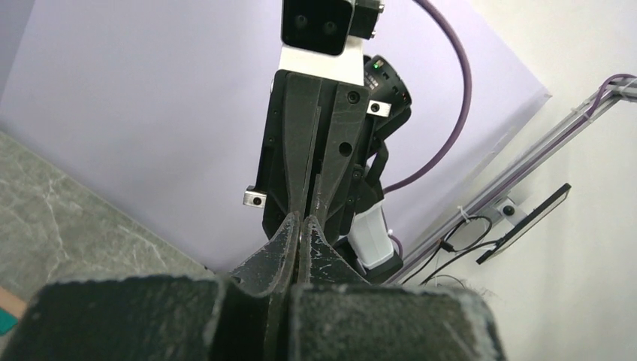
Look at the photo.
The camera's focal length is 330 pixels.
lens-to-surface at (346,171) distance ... 195 millimeters.
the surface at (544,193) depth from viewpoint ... 894 millimeters.
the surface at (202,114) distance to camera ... 748 millimeters.
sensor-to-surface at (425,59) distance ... 712 millimeters.
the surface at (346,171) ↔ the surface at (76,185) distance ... 846 millimeters.
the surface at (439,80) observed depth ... 727 millimeters.
